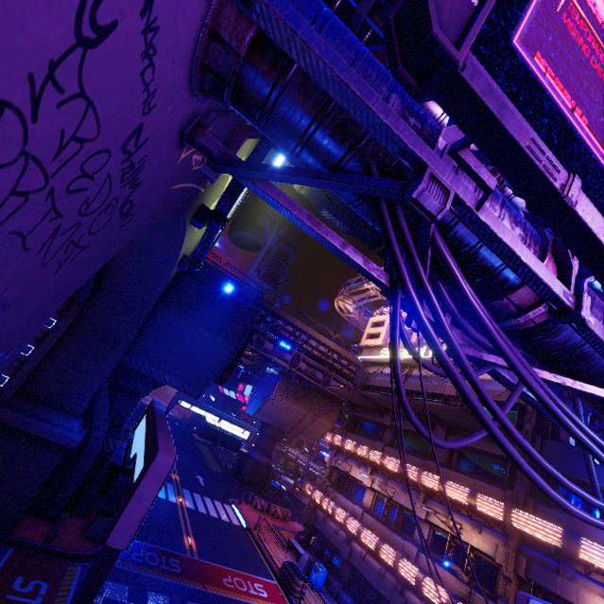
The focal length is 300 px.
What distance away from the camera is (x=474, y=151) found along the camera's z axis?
5.60 m

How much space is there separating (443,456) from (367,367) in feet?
37.6

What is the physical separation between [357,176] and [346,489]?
27747 millimetres

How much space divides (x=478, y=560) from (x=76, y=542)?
19.2 m

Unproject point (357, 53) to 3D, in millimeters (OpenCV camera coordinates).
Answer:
(562, -2508, 3045)

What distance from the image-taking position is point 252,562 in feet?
65.0

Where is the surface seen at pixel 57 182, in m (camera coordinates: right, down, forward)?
(-1.73, -0.84, 2.14)

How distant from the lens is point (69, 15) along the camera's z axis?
1.45 metres

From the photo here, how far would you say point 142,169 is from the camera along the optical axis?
11.0 feet

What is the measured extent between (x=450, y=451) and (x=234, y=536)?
54.7 feet

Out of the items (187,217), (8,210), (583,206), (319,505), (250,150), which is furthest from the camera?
(319,505)

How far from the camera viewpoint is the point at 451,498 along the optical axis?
17.0 meters

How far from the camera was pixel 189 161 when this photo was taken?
491cm

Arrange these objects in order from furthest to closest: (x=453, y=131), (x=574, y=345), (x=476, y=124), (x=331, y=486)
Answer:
1. (x=331, y=486)
2. (x=574, y=345)
3. (x=453, y=131)
4. (x=476, y=124)

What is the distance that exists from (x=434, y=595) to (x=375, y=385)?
14.8 m

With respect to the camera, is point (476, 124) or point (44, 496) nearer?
point (476, 124)

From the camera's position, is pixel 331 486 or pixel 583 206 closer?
pixel 583 206

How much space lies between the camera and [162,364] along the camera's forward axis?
1774cm

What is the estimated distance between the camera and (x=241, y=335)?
17587 mm

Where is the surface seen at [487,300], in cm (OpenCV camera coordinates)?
(266, -3, 434)

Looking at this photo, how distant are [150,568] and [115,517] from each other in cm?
1583

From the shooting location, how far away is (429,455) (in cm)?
2048

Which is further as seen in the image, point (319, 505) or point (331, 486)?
point (331, 486)
